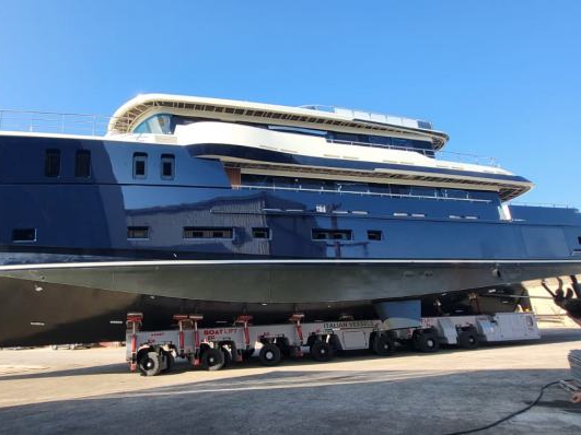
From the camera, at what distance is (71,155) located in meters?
9.26

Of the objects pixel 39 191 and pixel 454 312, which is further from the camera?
pixel 454 312

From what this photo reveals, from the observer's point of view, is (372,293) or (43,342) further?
(372,293)

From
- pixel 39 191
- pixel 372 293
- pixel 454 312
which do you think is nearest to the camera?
pixel 39 191

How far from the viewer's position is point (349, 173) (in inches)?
498

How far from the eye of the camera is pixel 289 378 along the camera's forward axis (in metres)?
8.37

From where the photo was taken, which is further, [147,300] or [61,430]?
[147,300]

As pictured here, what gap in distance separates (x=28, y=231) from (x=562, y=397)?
371 inches

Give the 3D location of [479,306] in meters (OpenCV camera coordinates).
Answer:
(6.29, 2.99, 15.55)

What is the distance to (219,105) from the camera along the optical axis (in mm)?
12150

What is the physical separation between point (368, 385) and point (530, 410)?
251 cm

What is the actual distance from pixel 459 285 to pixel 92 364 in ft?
40.6

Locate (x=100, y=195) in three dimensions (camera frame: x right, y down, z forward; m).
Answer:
(-4.15, -0.49, 9.26)

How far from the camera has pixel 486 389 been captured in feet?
21.5

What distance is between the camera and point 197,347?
34.4 feet

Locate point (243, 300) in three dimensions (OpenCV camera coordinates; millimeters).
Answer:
(-1133, 1952, 10408)

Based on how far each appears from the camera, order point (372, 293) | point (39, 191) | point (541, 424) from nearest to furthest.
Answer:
point (541, 424)
point (39, 191)
point (372, 293)

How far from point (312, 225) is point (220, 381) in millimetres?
4473

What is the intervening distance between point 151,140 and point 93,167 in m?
1.58

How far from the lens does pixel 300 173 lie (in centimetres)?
1208

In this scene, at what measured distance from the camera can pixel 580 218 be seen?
1616 centimetres

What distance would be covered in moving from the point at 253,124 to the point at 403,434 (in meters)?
10.2

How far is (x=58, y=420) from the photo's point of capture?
518 centimetres
